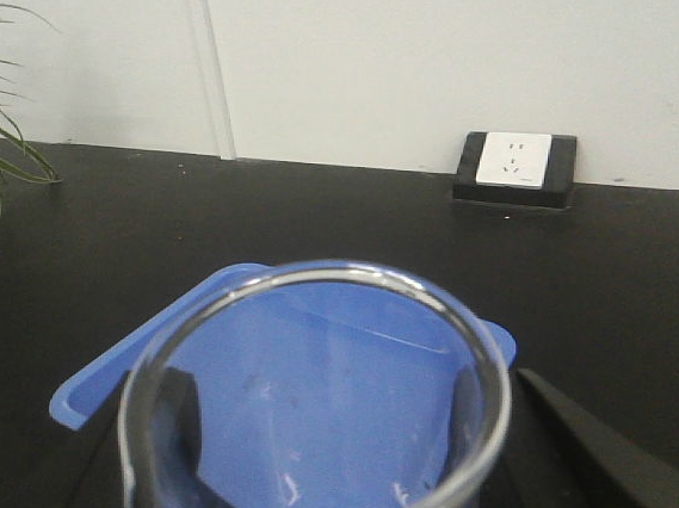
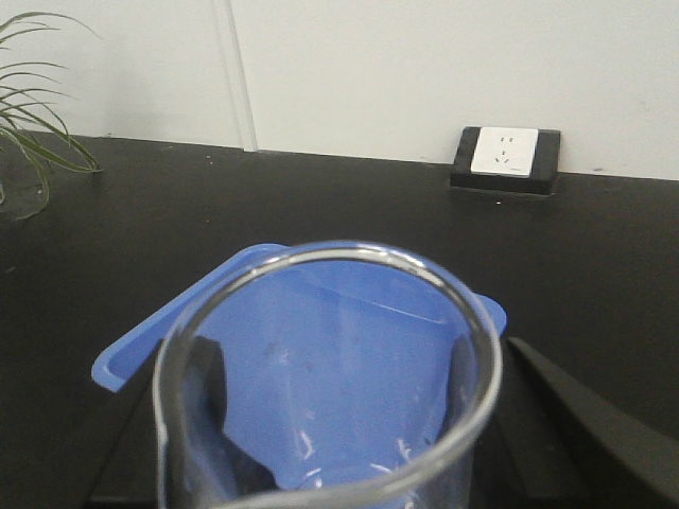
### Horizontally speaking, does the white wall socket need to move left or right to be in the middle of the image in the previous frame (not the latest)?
left

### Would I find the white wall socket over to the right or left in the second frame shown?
right

